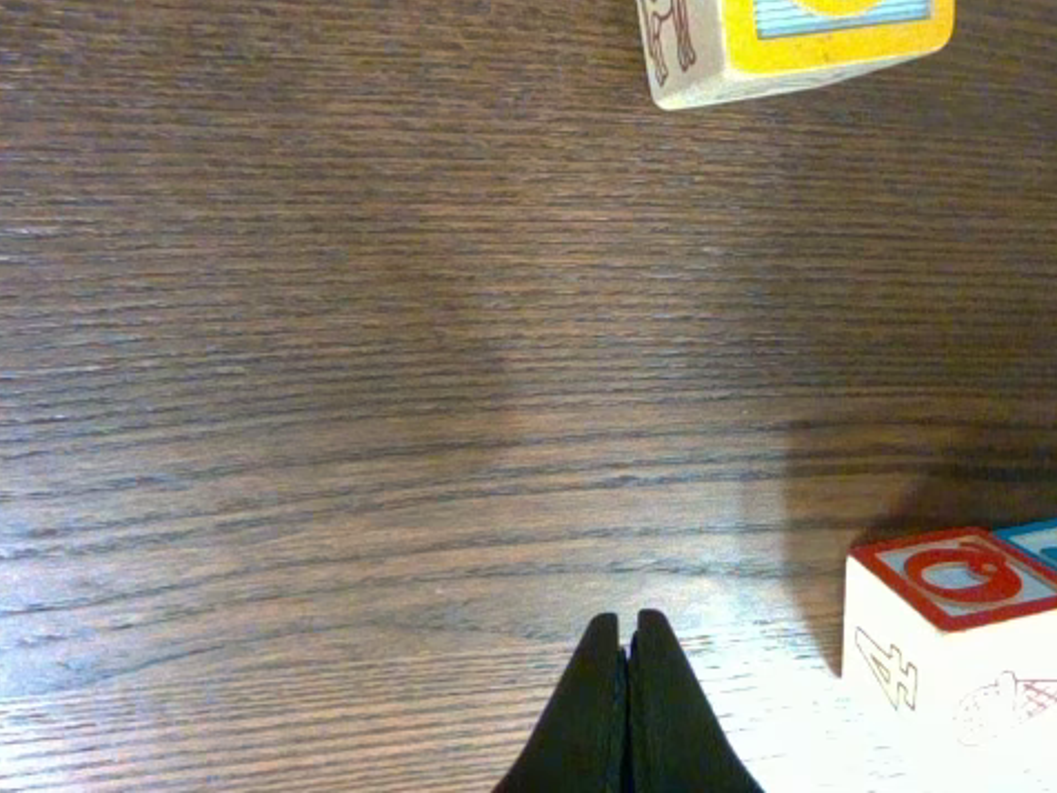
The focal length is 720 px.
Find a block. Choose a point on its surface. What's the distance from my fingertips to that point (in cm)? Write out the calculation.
Where the fingertips would meet: pixel (628, 649), depth ~ 9.5 cm
Block: pixel (733, 45), depth ~ 8.0 cm
Ahead = object depth - fingertip depth = 8.0 - 9.5 = -1.5 cm
Right of the fingertips ~ 1.2 cm
Down from the fingertips ~ -7.3 cm
Total distance = sqrt(ahead**2 + right**2 + down**2) = sqrt((-1.5)**2 + 1.2**2 + (-7.3)**2) = 7.5 cm
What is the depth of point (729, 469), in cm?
12.8
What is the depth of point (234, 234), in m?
0.099
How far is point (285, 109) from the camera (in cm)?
9.7
